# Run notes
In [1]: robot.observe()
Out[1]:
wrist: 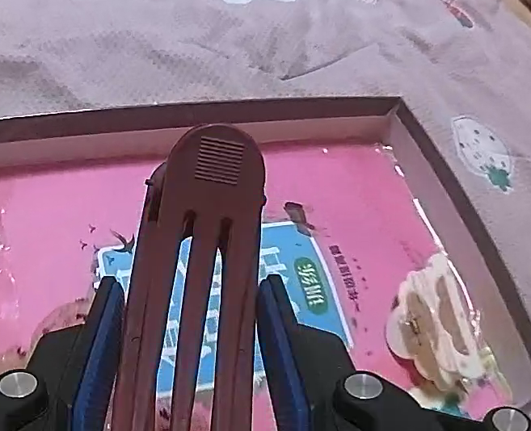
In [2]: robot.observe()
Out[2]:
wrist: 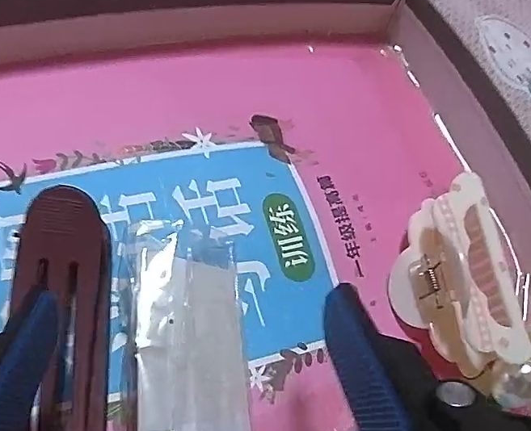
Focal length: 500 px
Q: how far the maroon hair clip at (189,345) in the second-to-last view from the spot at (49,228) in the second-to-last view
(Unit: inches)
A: approximately 6.7 in
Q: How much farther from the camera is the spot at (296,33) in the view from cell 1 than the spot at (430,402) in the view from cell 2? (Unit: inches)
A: 12.5 in
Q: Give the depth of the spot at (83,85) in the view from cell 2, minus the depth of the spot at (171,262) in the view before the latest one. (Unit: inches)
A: 3.0 in
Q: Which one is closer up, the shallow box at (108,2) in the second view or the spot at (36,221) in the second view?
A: the spot at (36,221) in the second view
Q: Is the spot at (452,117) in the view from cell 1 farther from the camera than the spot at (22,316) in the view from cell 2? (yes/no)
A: yes
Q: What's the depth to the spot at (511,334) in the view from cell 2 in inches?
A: approximately 6.3 in
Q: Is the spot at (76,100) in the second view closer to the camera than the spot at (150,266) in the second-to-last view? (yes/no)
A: no
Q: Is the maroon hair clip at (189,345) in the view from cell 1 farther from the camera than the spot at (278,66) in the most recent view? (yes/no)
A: no
